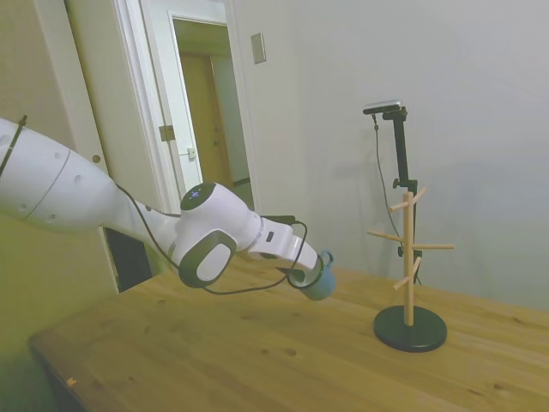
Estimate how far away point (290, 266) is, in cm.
67.6
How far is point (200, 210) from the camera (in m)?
0.55
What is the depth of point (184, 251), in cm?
55.4
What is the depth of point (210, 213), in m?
0.56
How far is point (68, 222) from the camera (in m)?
0.43
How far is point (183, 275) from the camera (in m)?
0.55
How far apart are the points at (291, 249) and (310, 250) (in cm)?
4.4
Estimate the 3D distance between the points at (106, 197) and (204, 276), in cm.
20.1
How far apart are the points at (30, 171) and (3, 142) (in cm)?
3.9
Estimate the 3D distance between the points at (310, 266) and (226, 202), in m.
0.20
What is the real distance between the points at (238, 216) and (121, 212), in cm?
19.5
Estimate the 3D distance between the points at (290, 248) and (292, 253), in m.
0.01
